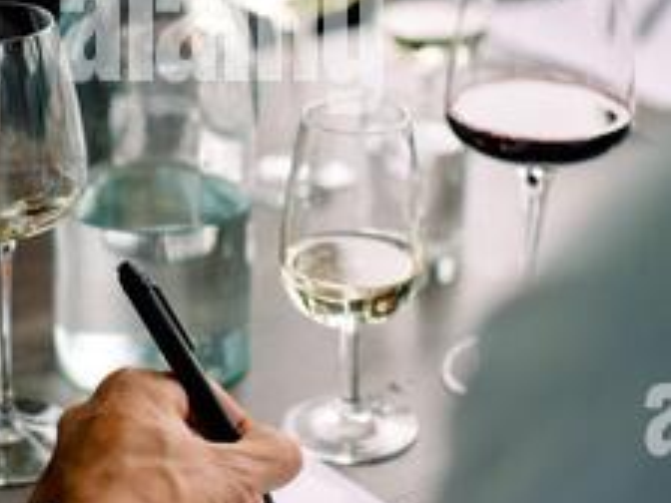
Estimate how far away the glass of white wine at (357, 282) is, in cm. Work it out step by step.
Endpoints: (348, 97), (348, 468)
True span ≈ 20.2 cm
Apparent span = 468 − 97 = 371 px
Focal length ≈ 1890 px
Distance = focal length × true span / apparent span = 1890 × 20.2 / 371 = 102.9 cm
